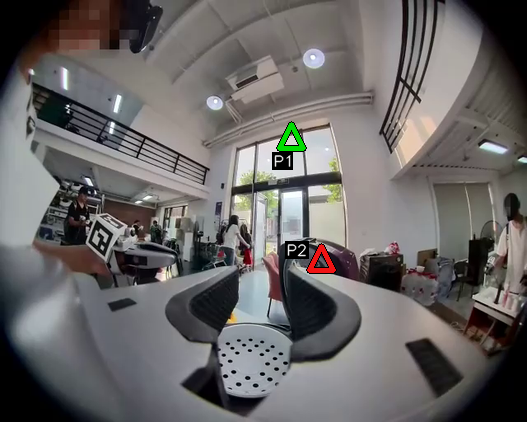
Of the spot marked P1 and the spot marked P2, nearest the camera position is the spot marked P2.
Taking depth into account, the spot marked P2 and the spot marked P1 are four hundred forty-nine centimetres apart.
